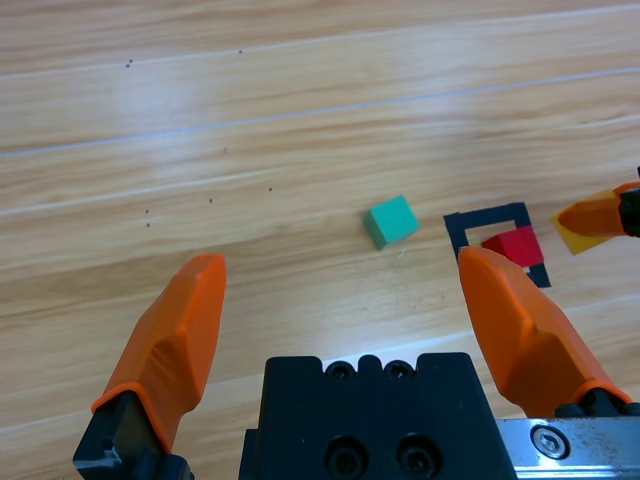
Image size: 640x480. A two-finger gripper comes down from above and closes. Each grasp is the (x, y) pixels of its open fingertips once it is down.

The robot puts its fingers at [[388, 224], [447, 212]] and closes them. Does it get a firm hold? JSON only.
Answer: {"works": false, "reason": "finger_hits_object"}

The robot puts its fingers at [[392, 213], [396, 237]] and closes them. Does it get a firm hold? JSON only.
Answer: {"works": false, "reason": "too_narrow"}

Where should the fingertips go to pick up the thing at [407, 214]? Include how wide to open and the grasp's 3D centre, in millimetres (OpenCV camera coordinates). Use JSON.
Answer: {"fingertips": [[357, 245], [421, 217]], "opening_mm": 81, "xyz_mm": [78, -13, 433]}

